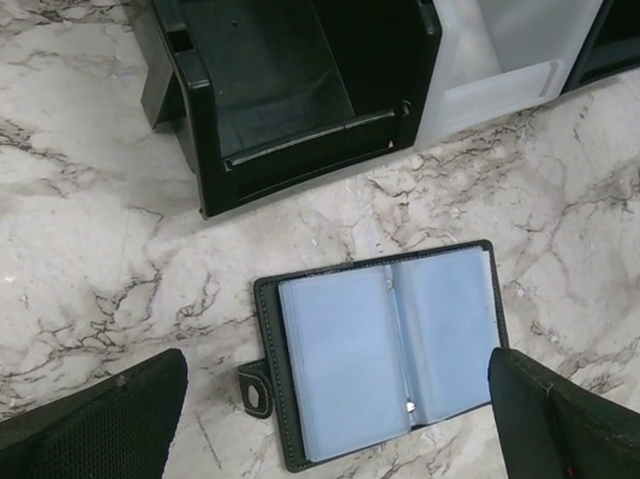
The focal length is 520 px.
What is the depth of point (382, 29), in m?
0.250
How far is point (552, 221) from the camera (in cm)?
37.1
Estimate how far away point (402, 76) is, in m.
0.251
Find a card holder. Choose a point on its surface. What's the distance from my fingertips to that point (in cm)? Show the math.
Where the fingertips would meet: pixel (337, 359), depth ≈ 14.9 cm
Card holder: pixel (381, 327), depth ≈ 29.1 cm
Forward = object depth - fingertip depth = 29.1 - 14.9 = 14.2 cm
Right of the fingertips ≈ 1.8 cm
Down from the fingertips ≈ 0.0 cm
Total distance = √(forward² + right² + down²) = √(14.2² + 1.8² + 0.0²) = 14.3 cm
